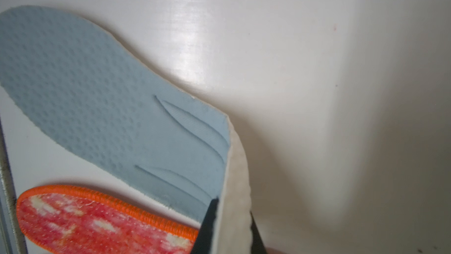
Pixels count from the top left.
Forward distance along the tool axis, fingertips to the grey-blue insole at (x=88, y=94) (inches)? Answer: about 1.3 in
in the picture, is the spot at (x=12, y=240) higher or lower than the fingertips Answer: lower
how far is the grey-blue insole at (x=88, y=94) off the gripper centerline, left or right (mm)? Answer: left by 86 mm
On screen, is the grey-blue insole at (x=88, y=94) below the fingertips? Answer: no
